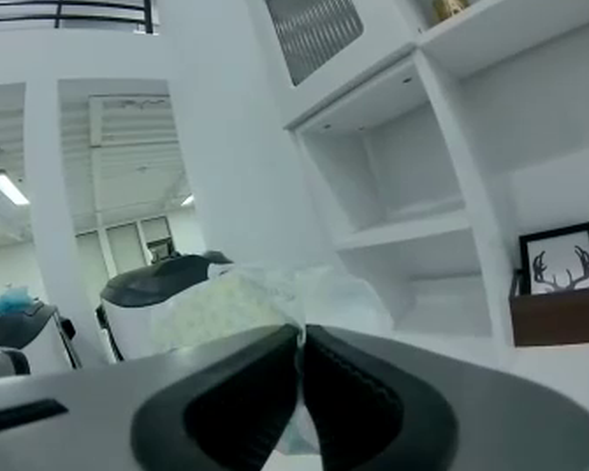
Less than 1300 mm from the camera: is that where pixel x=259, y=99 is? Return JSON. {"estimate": true}
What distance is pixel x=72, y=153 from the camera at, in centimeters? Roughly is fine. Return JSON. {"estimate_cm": 240}
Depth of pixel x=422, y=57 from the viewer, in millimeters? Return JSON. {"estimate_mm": 291}
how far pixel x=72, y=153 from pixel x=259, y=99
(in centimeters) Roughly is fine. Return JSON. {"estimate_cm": 276}
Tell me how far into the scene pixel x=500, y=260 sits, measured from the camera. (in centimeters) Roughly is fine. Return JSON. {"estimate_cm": 35}
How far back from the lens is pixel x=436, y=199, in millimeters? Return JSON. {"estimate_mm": 555}
